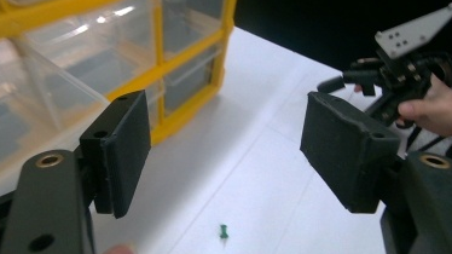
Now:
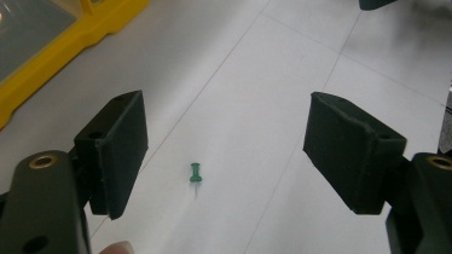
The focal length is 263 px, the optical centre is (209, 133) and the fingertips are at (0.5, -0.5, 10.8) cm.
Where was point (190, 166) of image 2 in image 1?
[220, 227]
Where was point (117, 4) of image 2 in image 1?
[177, 118]
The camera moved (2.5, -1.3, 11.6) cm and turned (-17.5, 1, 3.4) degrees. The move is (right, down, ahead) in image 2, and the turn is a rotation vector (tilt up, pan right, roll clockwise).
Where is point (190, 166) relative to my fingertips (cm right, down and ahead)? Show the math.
In image 1: (220, 227)
Lens distortion: small
Corrected for the turn = (220, 227) rotated by (17.5, -1, -3.4) degrees = (218, 142)
Parallax in x = 218 − 190 = 28 px
Pixels from centre = 218 − 209 = 9 px
Depth = (focal length × move right − pixels from centre × move ahead) / parallax = (263 × 2.5 − 9 × 11.6) / 28 = (657.5 − 104.4) / 28 = 553.1 / 28 = 19.8 cm
Right of the camera = (x − centre x) × depth / focal length = (190 − 209) × 19.8 / 263 = -1.4 cm
Down from the camera = (y − centre y) × depth / focal length = (166 − 133) × 19.8 / 263 = 2.5 cm
From the fingertips = (right, down, depth) − fingertips = (-1.4, 2.5, 19.8) − (0.5, -0.5, 10.8) = (-1.9, 3.0, 9.0) cm
Would the fingertips close on that exact spot? no
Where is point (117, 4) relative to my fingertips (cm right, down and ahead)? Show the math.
In image 1: (177, 118)
Lens distortion: small
Corrected for the turn = (177, 118) rotated by (17.5, -1, -3.4) degrees = (167, 35)
Parallax in x = 167 − 117 = 50 px
Pixels from centre = 167 − 209 = -42 px
Depth = (focal length × move right − pixels from centre × move ahead) / parallax = (263 × 2.5 − (-42) × 11.6) / 50 = (657.5 − (-487.2)) / 50 = 1144.7 / 50 = 22.9 cm
Right of the camera = (x − centre x) × depth / focal length = (117 − 209) × 22.9 / 263 = -8.0 cm
Down from the camera = (y − centre y) × depth / focal length = (4 − 133) × 22.9 / 263 = -11.2 cm
From the fingertips = (right, down, depth) − fingertips = (-8.0, -11.2, 22.9) − (0.5, -0.5, 10.8) = (-8.5, -10.7, 12.1) cm
Would the fingertips close on that exact spot? no
